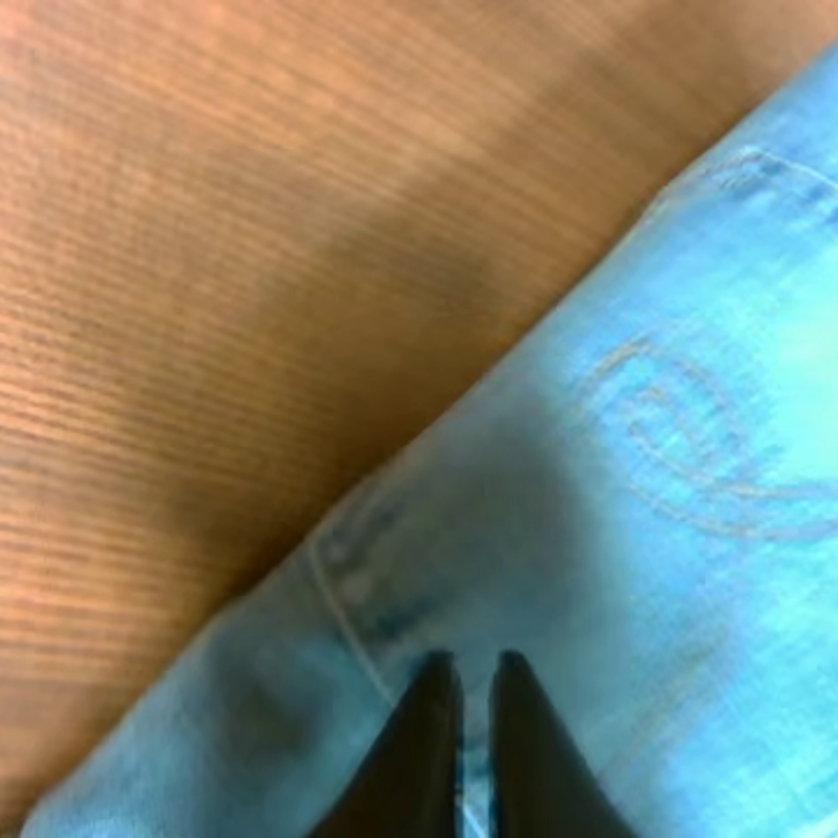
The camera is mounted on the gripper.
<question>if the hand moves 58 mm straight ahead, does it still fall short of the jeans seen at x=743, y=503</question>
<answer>yes</answer>
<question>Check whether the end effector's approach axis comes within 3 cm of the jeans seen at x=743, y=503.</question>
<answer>no</answer>
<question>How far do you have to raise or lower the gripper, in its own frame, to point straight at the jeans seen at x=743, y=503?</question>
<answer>down 27 mm</answer>
